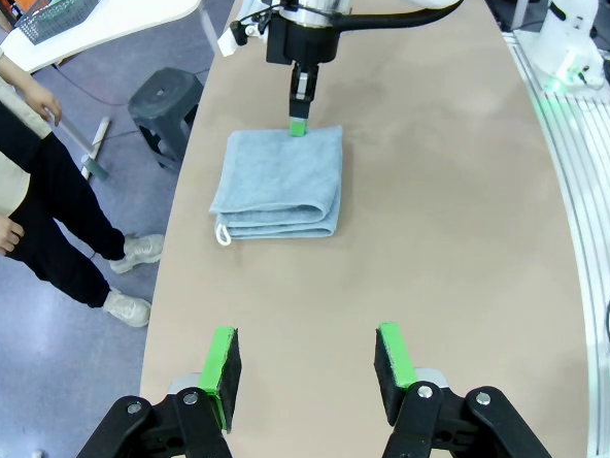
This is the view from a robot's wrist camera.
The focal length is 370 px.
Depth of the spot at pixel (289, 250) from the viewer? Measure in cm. 49.6
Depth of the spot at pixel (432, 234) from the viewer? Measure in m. 0.473
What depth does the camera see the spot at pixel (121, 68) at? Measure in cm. 223.2
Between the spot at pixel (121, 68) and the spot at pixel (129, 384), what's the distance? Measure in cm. 205.4
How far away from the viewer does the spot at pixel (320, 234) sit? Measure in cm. 49.3
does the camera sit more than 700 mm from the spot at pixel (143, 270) Yes.
